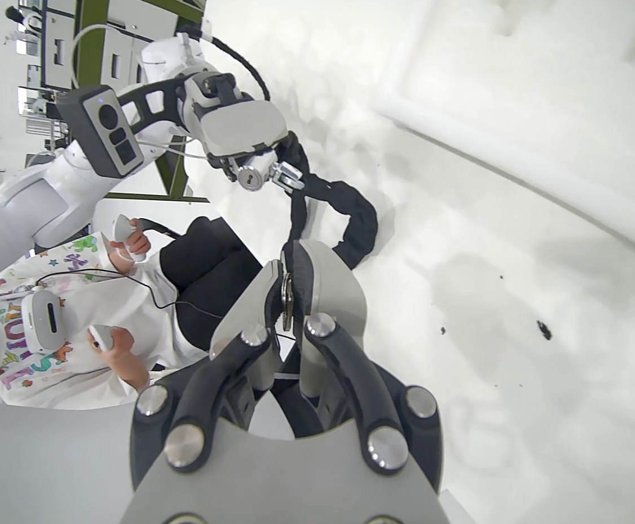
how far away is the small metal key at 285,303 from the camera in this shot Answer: 4.5 inches
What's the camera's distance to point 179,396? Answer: 2.7 inches
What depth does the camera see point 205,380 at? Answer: 2.6 inches
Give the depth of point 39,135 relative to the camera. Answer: 162.3 inches
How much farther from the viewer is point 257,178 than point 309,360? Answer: 3.9 inches
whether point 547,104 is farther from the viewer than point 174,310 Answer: No
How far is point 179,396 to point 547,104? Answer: 9.1 inches
